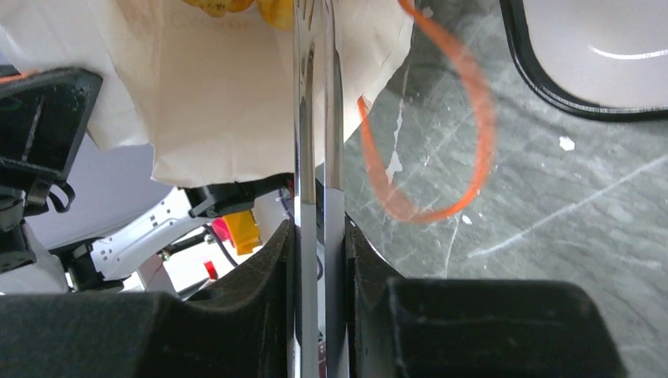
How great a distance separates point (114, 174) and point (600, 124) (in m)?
0.817

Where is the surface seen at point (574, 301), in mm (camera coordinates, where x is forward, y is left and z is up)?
(33, -23, -11)

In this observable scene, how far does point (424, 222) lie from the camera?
296 mm

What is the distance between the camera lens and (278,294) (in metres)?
0.093

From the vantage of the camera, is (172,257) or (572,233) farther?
(172,257)

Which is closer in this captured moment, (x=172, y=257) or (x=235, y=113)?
(x=235, y=113)

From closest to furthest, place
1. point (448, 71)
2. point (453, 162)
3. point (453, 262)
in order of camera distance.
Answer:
1. point (448, 71)
2. point (453, 162)
3. point (453, 262)

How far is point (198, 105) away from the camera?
0.810 feet

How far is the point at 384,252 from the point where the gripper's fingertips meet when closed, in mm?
243

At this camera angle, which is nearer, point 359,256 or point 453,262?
point 359,256

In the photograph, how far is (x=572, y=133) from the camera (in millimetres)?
163

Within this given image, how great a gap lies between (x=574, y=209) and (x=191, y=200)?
1.495 feet

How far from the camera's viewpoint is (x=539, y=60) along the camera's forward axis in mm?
150

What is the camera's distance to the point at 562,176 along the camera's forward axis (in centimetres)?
17.5

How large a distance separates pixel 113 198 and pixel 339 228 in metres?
0.766

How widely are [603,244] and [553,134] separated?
61 millimetres

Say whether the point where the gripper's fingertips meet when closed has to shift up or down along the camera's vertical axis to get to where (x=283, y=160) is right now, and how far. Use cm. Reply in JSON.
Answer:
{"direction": "up", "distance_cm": 3.9}

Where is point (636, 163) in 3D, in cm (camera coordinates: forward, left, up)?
(14.5, -12.7, 1.0)

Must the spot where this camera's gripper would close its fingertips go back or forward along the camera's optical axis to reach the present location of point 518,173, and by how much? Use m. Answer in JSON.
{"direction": "forward", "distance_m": 0.048}

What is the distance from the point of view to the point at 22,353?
30mm

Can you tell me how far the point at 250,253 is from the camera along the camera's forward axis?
1.155m

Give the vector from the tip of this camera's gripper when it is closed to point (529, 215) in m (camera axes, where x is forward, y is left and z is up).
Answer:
(0.052, -0.118, 0.002)

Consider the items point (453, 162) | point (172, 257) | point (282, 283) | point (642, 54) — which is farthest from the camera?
point (172, 257)

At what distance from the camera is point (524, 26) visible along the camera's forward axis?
0.150 metres

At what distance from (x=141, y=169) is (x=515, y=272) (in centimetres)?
75.7

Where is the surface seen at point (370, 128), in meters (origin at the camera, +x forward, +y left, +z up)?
(0.313, -0.028, 0.054)

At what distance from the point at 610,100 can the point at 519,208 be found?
0.283 feet
